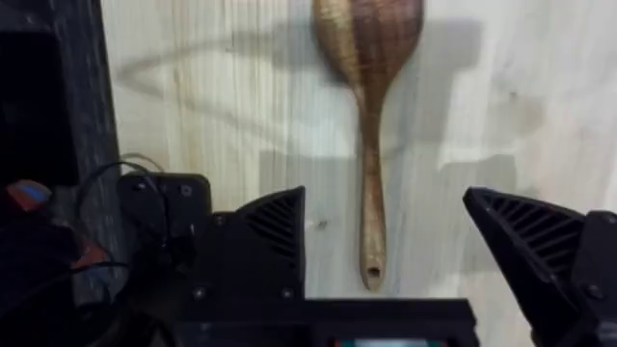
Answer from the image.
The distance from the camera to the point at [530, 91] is 238 mm.
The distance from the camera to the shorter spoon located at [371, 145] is 250 mm.
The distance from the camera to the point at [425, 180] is 256 mm.
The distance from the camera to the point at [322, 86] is 246 mm.
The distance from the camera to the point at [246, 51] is 244 mm.
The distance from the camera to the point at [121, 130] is 261 mm.
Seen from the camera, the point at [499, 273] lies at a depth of 270 mm.
